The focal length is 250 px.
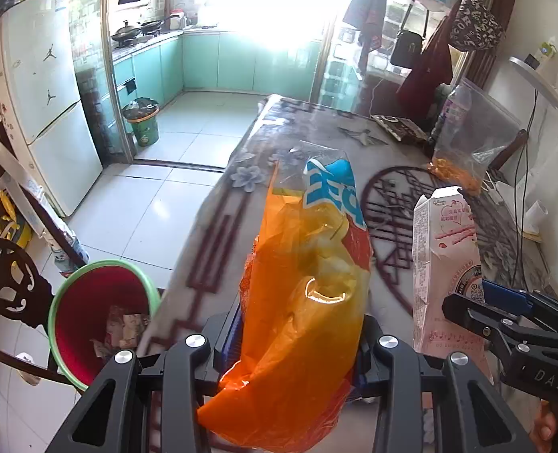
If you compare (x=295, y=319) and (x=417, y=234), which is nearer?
(x=295, y=319)

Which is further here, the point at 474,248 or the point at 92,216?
the point at 92,216

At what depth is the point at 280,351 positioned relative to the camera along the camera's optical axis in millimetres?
65

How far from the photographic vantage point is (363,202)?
0.41 metres

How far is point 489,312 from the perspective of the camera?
0.309 feet

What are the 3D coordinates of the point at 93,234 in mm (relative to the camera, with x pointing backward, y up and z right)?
(-1143, -35, -1088)

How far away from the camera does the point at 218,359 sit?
0.234 feet

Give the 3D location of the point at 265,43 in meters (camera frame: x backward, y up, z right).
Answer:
(-1.951, 1.818, -0.163)

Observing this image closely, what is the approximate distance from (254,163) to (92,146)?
158.4 centimetres

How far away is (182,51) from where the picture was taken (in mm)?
2019

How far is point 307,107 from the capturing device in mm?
624

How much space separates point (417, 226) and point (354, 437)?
0.23 meters

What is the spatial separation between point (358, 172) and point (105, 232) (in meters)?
1.36

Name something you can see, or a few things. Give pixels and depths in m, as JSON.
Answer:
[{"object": "red bin", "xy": [99, 317], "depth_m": 0.401}, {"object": "orange snack bag", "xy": [303, 309], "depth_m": 0.073}]

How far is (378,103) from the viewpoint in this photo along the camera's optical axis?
1.00 metres

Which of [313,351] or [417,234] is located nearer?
[313,351]

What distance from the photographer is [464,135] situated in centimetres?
44.5

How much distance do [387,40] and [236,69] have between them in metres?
1.90
